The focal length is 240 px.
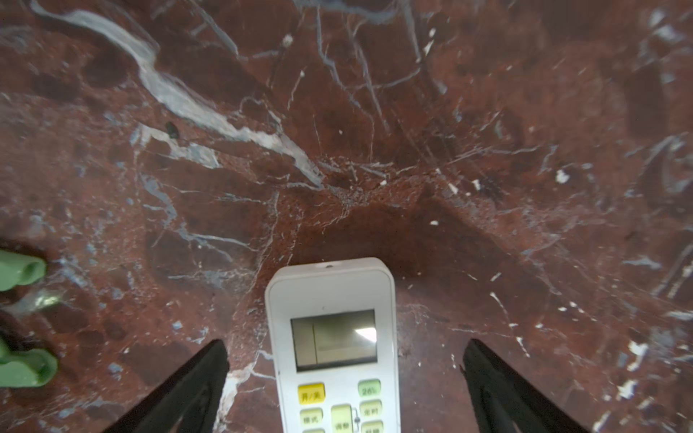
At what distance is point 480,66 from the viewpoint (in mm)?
106

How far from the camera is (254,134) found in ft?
0.346

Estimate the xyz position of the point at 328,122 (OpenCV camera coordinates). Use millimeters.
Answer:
(-7, -38, 107)

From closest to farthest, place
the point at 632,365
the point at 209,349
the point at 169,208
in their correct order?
the point at 209,349 → the point at 169,208 → the point at 632,365

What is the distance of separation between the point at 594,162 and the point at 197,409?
0.193m

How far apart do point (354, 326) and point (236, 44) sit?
121mm

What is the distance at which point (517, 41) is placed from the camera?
0.106 metres

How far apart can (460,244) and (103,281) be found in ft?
0.554

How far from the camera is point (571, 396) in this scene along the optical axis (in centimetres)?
13.7

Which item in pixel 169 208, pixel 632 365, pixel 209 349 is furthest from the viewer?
pixel 632 365

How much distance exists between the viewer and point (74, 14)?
0.310 ft

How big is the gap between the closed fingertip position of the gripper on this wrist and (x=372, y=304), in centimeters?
2.2

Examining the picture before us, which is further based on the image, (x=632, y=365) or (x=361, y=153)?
(x=632, y=365)

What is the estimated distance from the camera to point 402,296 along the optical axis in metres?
0.122

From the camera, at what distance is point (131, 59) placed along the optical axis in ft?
0.322

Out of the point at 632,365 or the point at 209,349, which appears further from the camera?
the point at 632,365

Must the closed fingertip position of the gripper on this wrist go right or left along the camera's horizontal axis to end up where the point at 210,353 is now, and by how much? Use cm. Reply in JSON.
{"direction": "left", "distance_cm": 4.7}

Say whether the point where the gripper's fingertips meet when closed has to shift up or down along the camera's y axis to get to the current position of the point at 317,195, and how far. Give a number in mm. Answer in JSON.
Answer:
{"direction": "up", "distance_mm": 60}

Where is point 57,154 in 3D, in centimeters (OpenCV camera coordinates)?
(-12.1, -2.4, 10.2)

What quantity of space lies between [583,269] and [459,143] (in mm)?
92

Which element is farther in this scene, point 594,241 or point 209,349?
point 594,241

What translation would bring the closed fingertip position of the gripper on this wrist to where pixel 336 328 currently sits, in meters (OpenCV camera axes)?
(-0.003, -0.005, 0.012)

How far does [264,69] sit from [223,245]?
0.075 m

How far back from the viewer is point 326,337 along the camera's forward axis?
0.349 ft

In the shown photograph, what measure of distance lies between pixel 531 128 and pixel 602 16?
52mm

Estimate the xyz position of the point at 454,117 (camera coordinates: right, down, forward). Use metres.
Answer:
(0.049, -0.041, 0.109)

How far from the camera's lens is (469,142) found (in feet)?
0.366
